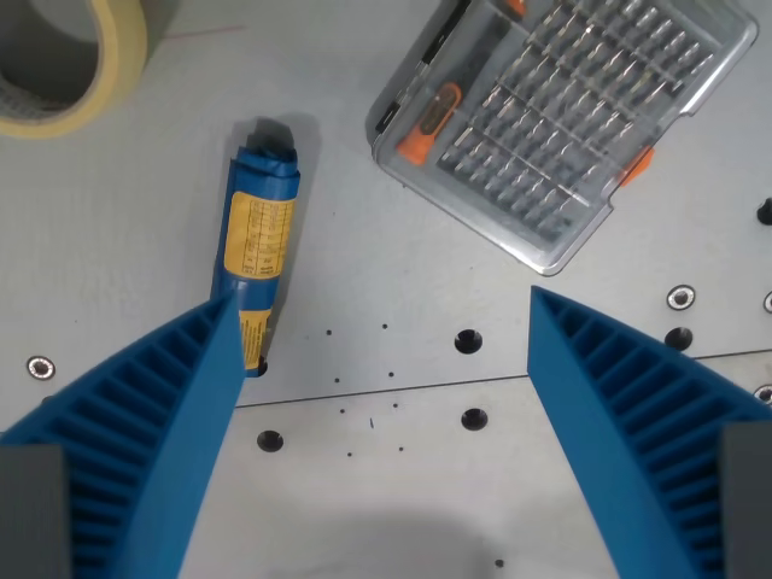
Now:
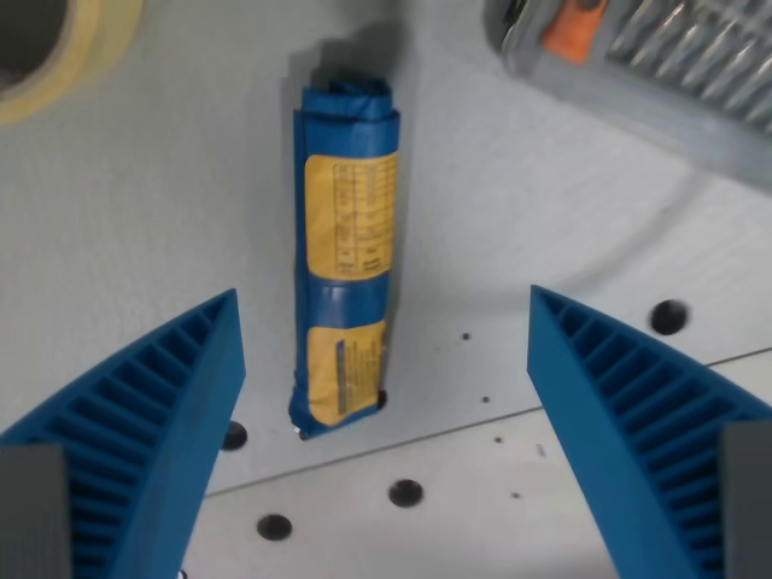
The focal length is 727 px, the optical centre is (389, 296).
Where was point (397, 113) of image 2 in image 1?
[298, 174]
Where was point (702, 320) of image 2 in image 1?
[488, 347]
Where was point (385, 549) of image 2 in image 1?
[248, 483]
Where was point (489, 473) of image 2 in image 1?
[333, 435]
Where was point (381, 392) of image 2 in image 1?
[263, 362]
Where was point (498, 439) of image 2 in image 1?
[342, 410]
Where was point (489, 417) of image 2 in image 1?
[337, 394]
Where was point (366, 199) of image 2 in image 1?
[268, 226]
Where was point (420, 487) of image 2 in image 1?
[281, 438]
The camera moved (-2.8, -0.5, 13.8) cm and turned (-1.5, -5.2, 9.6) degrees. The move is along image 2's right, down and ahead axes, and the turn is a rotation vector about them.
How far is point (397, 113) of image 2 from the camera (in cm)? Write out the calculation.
In image 1: (298, 174)
Lens distortion: small
Without the rotation = (298, 174) rotated by (1.5, 5.2, -9.6) degrees = (343, 167)
Disparity in x = 343 - 397 = -54 px
Pixels from centre = 343 - 389 = -46 px
Depth = (focal length * move right - pixels from centre * move ahead) / disparity = (727 * (-2.8) - (-46) * 13.8) / (-54) = (-2035.6 - (-634.8)) / (-54) = -1400.8 / (-54) = 25.9 cm
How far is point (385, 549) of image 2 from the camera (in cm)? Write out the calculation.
In image 1: (248, 483)
Lens distortion: small
Without the rotation = (248, 483) rotated by (1.5, 5.2, -9.6) degrees = (347, 476)
Disparity in y = 476 - 549 = -73 px
Pixels from centre = 476 - 296 = 180 px
Depth = (focal length * move down - pixels from centre * move ahead) / disparity = (727 * (-0.5) - 180 * 13.8) / (-73) = (-363.5 - 2484) / (-73) = -2847.5 / (-73) = 39.0 cm
